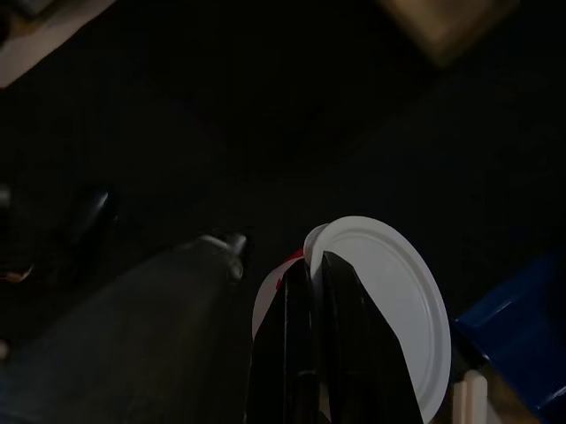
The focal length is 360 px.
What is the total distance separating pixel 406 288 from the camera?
138 mm

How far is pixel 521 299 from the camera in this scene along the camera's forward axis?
0.596 meters

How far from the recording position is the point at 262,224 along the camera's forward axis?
0.689m

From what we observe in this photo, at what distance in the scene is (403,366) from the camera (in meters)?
0.070

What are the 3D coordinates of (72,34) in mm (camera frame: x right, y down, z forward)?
(-439, -362, 741)

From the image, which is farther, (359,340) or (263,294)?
(263,294)

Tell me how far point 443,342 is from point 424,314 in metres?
0.011

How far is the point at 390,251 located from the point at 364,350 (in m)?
0.076

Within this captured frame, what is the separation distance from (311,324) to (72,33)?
0.889 meters

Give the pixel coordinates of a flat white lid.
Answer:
(389, 310)

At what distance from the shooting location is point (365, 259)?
133mm

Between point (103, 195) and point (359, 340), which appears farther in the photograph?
point (103, 195)

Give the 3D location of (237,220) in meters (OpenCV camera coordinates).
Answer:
(-0.089, 0.024, 0.693)

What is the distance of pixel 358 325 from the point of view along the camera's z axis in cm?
7.4

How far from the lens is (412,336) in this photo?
130 millimetres

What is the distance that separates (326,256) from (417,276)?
2.45 inches

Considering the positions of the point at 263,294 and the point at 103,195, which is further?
the point at 103,195

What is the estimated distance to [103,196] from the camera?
2.247 ft
